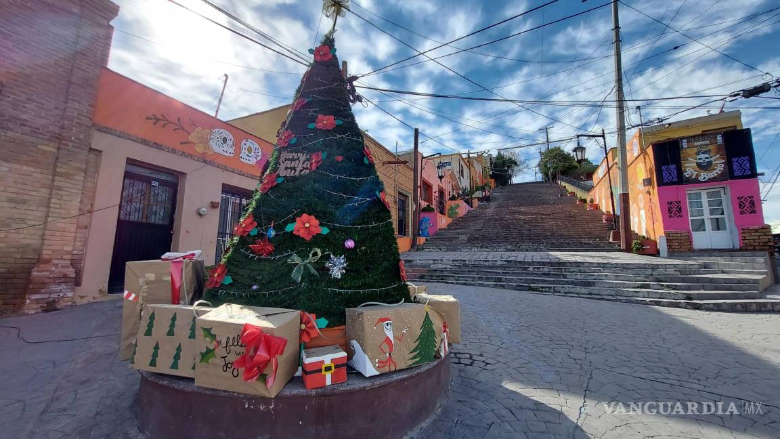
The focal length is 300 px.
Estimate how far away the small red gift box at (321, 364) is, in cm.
192.0
